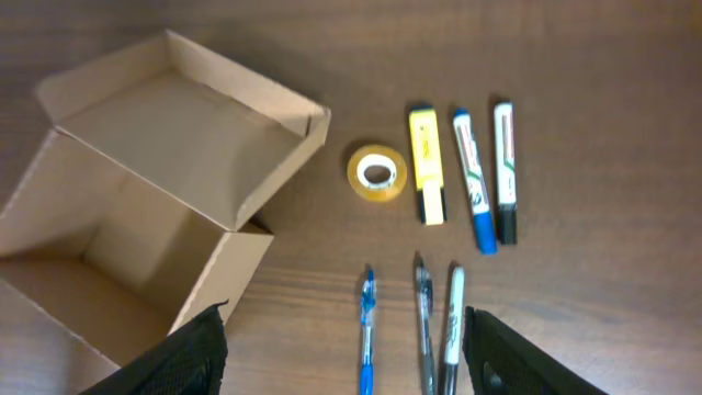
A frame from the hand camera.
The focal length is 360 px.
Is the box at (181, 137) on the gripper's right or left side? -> left
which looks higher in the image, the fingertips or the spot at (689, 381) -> the fingertips
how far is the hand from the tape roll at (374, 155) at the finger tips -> 26.1 centimetres
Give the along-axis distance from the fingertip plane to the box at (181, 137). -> 24.3 centimetres
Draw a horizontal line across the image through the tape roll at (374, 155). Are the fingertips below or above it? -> below
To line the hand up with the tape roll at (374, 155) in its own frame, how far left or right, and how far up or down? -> right by 2.4 centimetres, down by 3.6 centimetres
